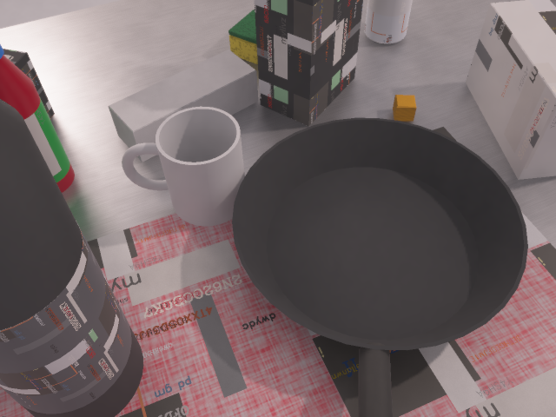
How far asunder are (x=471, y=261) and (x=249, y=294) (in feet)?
0.632

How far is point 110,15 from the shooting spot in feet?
2.391

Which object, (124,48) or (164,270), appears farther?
(124,48)

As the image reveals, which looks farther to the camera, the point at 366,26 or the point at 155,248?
the point at 366,26

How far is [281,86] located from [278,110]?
3.6 centimetres

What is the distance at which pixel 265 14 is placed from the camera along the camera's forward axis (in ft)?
1.663

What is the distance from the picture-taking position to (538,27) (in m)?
0.513

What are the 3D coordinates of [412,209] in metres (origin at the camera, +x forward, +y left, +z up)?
(0.496, -0.125, -0.001)

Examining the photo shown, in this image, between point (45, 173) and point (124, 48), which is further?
point (124, 48)

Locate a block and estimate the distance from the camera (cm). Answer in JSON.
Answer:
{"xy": [183, 91], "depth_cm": 55.3}

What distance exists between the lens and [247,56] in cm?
64.8

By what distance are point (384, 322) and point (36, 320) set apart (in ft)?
0.856

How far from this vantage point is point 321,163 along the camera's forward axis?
1.716 ft

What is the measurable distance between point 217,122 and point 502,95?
289 millimetres

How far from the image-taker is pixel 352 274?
17.83 inches

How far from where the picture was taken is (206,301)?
443 millimetres

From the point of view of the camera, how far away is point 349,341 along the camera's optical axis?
0.370 metres

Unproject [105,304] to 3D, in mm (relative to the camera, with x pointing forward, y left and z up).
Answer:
(325, 105, -59)
